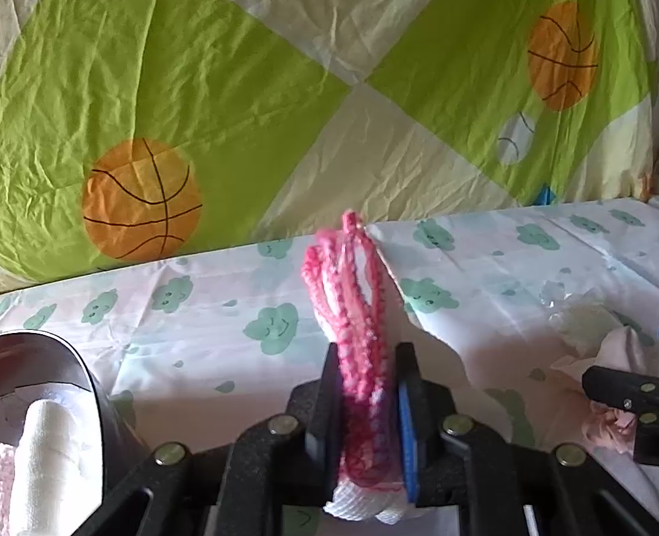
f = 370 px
est. distance pixel (x=431, y=418) to pixel (x=451, y=283) (centimeters) = 24.8
pixel (x=407, y=373) depth value (centimeters) = 9.6
closer: pixel (x=590, y=333) or pixel (x=431, y=418) = pixel (x=431, y=418)
estimated 3D distance, pixel (x=407, y=373) to pixel (x=590, y=333) (centimeters) = 19.9
